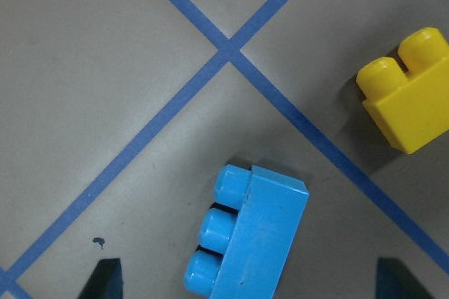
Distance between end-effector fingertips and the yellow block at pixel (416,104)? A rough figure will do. roughly 15 centimetres
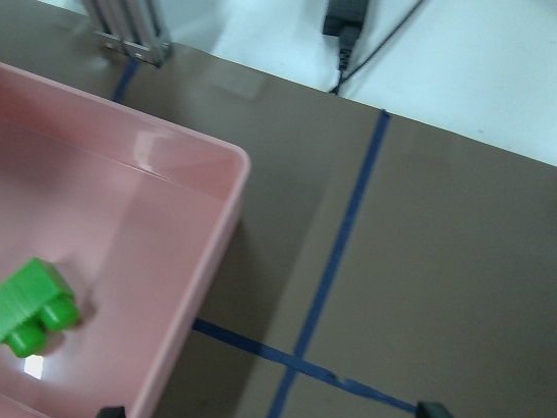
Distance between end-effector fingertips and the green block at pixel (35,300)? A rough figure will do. roughly 26 centimetres
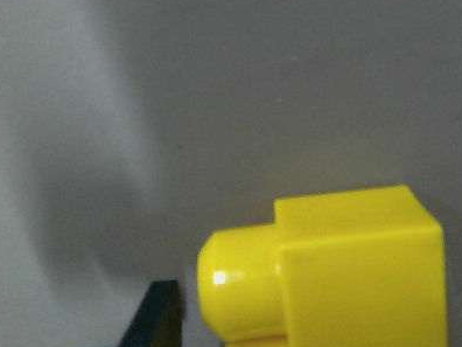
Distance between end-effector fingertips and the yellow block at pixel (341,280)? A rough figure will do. roughly 4 centimetres
